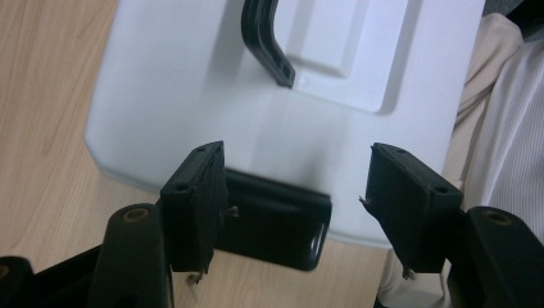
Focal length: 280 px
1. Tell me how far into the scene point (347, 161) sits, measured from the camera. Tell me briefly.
About 13.5 cm from the camera.
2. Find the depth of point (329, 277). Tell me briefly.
Approximately 27.7 cm.
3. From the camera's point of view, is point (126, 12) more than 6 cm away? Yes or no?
yes
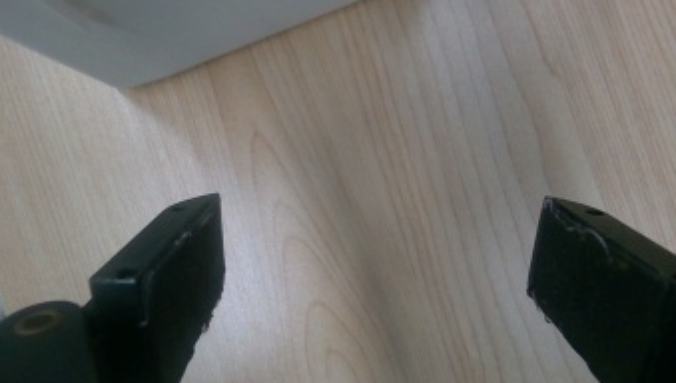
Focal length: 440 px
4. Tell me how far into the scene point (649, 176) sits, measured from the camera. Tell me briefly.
About 18.6 cm from the camera.
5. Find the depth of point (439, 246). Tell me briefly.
Approximately 18.5 cm.
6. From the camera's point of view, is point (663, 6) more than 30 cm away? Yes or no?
no
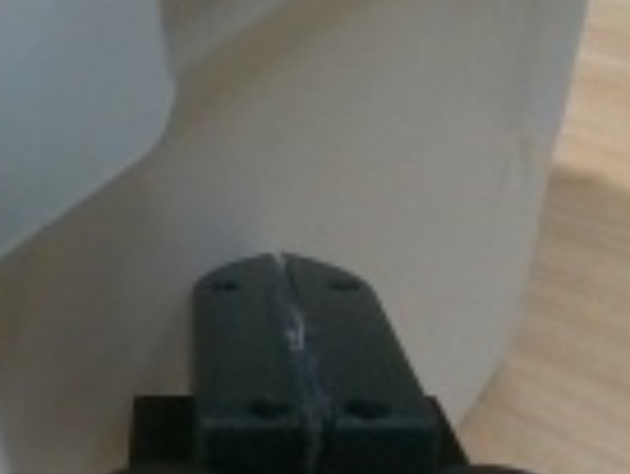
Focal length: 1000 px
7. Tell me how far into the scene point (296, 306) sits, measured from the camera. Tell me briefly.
About 9.4 cm from the camera.
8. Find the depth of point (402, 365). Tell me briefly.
Approximately 8.4 cm.
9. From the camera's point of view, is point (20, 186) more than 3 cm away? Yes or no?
yes
